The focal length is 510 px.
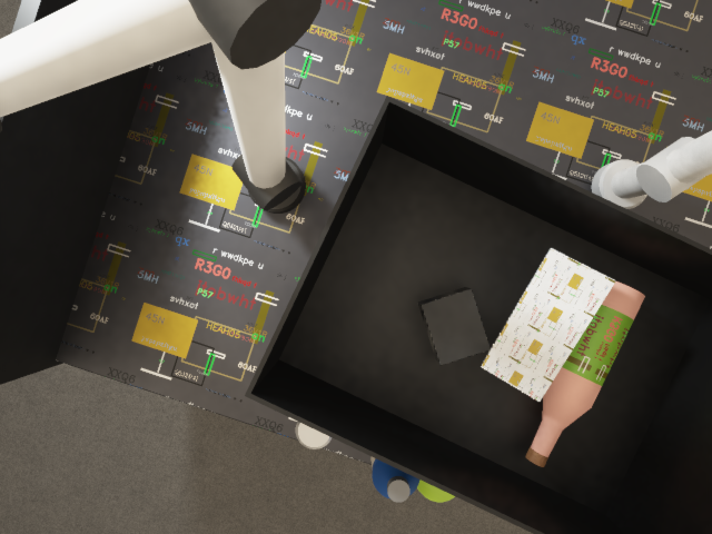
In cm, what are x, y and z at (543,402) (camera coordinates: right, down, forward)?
(29.1, 21.0, 79.8)

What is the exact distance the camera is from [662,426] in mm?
803

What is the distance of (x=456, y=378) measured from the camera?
2.738ft

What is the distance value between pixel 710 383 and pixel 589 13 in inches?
23.67

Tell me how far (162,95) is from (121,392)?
1.050m

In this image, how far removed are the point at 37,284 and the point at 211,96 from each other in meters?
0.388

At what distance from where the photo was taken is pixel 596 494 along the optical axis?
0.834m

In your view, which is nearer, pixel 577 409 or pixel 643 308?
pixel 577 409

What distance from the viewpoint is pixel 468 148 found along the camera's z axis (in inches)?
25.51

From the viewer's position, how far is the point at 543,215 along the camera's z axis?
2.621 ft

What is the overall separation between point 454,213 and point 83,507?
1471 millimetres

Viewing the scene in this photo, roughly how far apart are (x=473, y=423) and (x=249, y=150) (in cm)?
56.3

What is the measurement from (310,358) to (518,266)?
0.369 meters

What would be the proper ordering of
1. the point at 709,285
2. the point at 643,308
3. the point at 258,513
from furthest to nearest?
the point at 258,513 > the point at 643,308 > the point at 709,285

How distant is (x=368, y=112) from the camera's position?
0.835m

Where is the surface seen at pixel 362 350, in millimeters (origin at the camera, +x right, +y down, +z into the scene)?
(10, 137, 835)

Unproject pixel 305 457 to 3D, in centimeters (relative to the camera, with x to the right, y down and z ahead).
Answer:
(-15.3, 57.6, 155.1)

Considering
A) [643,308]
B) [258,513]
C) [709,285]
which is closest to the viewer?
[709,285]

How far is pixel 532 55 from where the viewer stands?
83.2 centimetres

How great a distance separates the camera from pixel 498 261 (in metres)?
0.832

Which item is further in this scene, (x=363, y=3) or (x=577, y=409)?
(x=363, y=3)

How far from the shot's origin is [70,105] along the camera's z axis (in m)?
0.673
